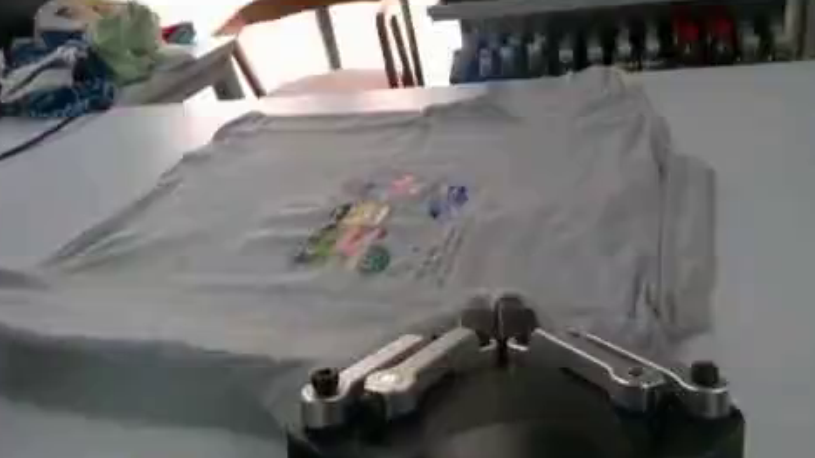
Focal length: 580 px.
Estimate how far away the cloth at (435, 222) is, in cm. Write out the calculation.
Physical span ≈ 59.4 cm
Edges: (67, 245), (710, 205)
Span in pixels = √((710 − 67)² + (245 − 205)²) = 644 px
Depth = focal length × physical span / span in pixels = 580 × 59.4 / 644 = 53.5 cm
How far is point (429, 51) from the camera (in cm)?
208.8
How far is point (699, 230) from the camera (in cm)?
43.4
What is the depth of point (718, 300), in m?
0.37
